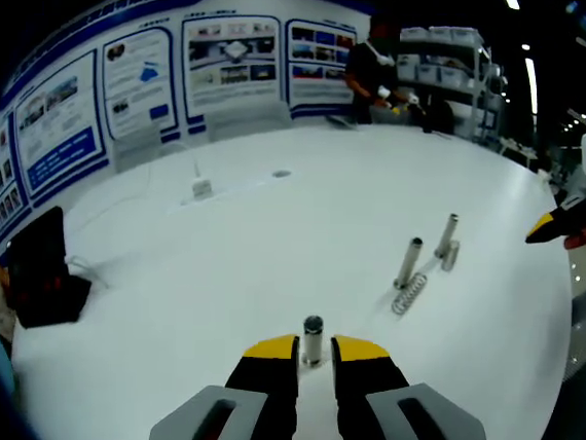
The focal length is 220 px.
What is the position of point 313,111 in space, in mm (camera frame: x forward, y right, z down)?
(2218, 202, -1213)

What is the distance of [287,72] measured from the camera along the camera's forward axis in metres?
1.854

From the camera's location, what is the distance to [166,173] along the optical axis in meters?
0.578

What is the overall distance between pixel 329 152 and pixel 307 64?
6.383ft

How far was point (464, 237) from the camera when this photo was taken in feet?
0.819

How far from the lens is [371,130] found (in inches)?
40.18

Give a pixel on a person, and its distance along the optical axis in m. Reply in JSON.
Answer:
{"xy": [374, 66], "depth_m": 1.129}

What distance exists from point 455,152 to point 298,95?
1.780 m

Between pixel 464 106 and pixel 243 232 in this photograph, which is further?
pixel 464 106

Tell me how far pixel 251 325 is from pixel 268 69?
224.0 centimetres

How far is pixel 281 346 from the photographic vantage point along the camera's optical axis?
8.8 cm

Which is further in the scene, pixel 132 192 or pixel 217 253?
pixel 132 192

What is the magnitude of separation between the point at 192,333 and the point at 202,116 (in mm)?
2019

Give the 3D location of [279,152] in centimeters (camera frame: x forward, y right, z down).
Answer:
(62.8, -4.3, -20.0)

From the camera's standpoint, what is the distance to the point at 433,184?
412mm

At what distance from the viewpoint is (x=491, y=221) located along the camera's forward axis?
28.1 centimetres

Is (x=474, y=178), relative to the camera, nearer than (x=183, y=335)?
No

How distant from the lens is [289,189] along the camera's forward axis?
0.397 m
